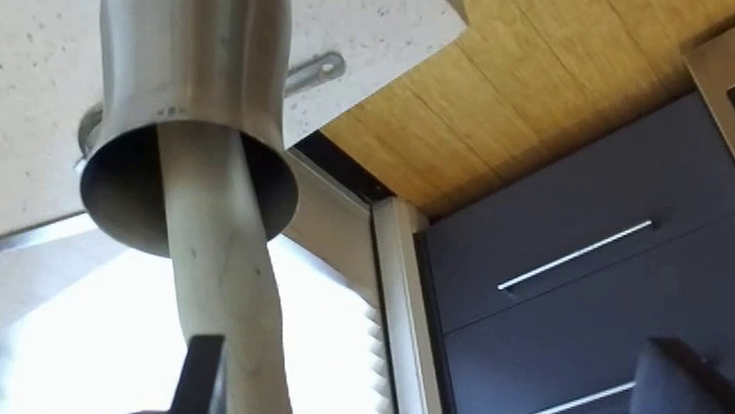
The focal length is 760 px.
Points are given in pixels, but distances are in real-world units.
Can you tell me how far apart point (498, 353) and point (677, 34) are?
69.8cm

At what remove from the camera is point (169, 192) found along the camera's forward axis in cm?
28.7

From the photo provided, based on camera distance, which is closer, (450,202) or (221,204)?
(221,204)

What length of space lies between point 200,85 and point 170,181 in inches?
1.49

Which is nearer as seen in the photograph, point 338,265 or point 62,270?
point 62,270

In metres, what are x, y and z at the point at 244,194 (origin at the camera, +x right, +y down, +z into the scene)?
(-0.047, -0.005, 0.288)

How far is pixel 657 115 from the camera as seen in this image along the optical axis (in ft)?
5.16

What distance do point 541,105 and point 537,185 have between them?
16.6cm

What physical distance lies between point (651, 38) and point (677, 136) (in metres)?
0.20

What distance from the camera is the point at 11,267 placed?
544 mm

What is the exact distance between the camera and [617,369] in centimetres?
137.0

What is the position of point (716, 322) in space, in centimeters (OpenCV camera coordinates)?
(56.8, 19.2, 131.0)

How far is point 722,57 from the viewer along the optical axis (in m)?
1.53

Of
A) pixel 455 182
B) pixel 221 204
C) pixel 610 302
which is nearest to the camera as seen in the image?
pixel 221 204

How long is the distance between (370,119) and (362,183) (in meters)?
0.20

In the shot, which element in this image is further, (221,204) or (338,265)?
(338,265)

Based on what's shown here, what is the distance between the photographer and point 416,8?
1.380 feet

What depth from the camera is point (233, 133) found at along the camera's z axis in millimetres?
299

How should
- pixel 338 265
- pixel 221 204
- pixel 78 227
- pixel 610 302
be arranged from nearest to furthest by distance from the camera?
pixel 221 204 → pixel 78 227 → pixel 610 302 → pixel 338 265

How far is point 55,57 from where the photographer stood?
1.359 ft

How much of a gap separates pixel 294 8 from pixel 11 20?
149mm

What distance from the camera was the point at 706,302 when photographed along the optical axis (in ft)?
4.38

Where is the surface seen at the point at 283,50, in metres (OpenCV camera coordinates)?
(-0.037, -0.068, 0.336)
